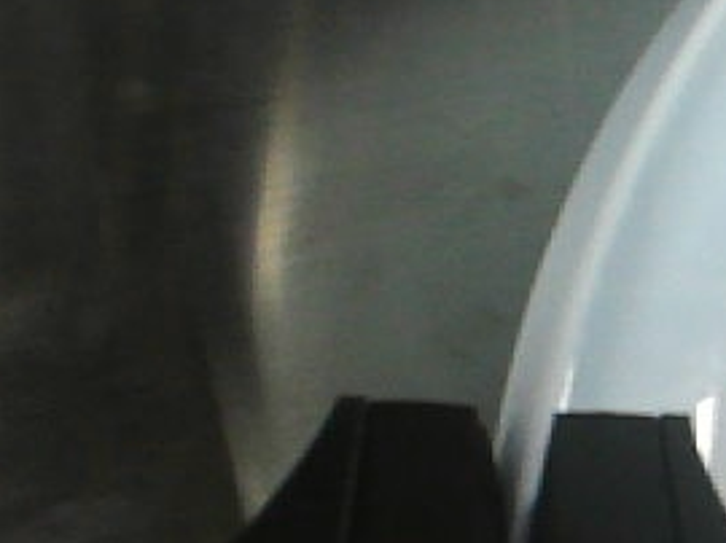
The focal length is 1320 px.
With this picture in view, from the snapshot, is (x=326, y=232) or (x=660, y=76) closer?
(x=660, y=76)

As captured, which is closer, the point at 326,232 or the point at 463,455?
the point at 463,455

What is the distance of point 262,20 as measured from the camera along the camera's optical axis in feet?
0.612

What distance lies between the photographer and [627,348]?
0.429ft

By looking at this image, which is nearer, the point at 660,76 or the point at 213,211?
the point at 660,76

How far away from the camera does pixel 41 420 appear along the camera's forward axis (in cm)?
17.9

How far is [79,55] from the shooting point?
0.590 feet

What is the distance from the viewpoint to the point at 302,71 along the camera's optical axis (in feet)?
0.617

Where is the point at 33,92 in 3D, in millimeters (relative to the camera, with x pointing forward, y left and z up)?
(178, 43, 24)

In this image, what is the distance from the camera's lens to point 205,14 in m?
0.184

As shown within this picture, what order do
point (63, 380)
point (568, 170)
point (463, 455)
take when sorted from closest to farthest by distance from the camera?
1. point (463, 455)
2. point (63, 380)
3. point (568, 170)

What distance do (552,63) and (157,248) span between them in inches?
2.57

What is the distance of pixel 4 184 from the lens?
0.581ft

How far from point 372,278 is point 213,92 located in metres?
0.035

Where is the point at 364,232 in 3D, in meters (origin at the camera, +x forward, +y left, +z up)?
(0.191, 0.000, 0.006)

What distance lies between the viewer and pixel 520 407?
11.3cm

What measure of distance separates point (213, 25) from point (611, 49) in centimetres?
6.1

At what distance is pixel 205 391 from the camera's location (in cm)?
18.5

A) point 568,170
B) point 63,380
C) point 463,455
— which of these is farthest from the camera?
point 568,170

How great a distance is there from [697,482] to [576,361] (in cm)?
2.2

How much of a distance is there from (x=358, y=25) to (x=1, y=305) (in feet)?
0.204

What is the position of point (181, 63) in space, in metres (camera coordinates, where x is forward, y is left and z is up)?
(0.184, 0.025, 0.029)
